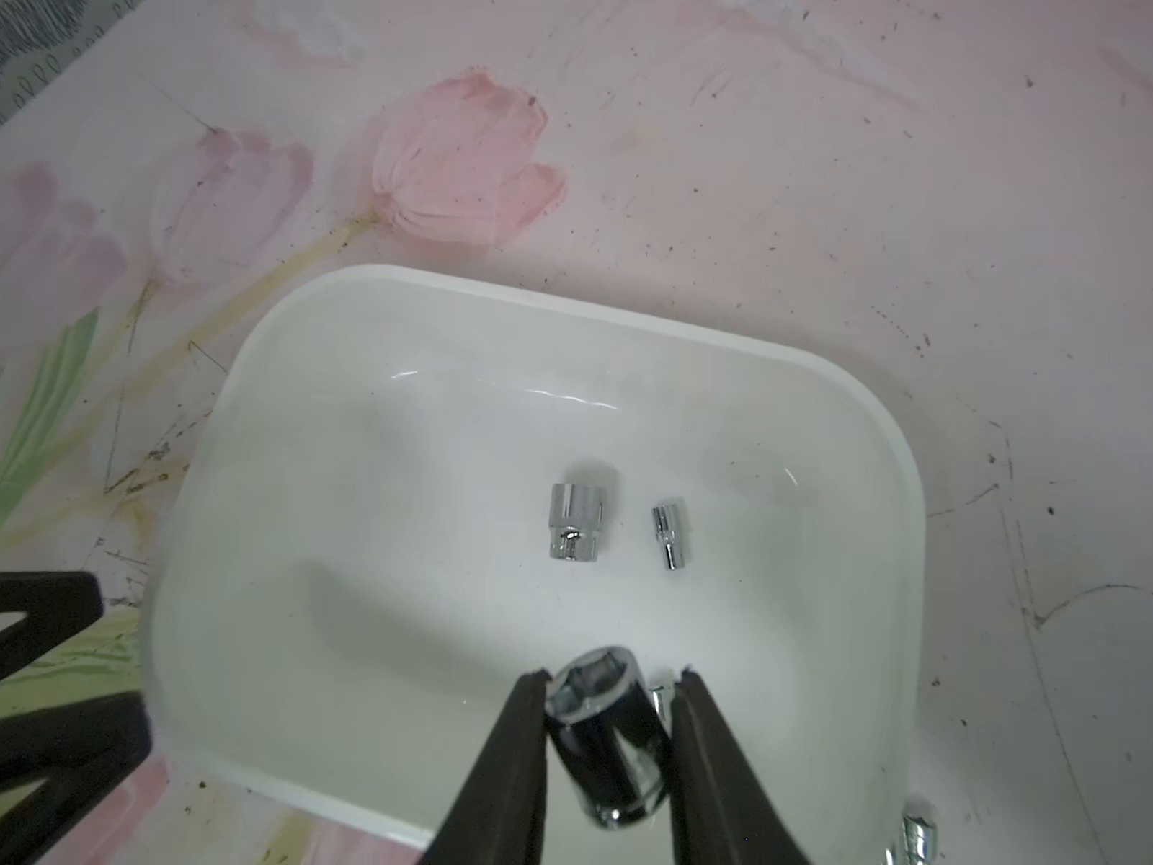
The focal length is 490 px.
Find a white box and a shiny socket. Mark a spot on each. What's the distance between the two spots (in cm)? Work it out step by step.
White box: at (518, 297), depth ≈ 17.9 cm
Shiny socket: at (604, 740), depth ≈ 8.3 cm
Gap in the image plane ≈ 9.9 cm
Depth gap = 17.9 − 8.3 = 9.6 cm
Distance = √(gap in the image plane² + depth gap²) = √(9.9² + 9.6²) = 13.8 cm
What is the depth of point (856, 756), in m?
0.151
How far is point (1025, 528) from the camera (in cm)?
21.5
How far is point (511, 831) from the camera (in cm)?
6.3
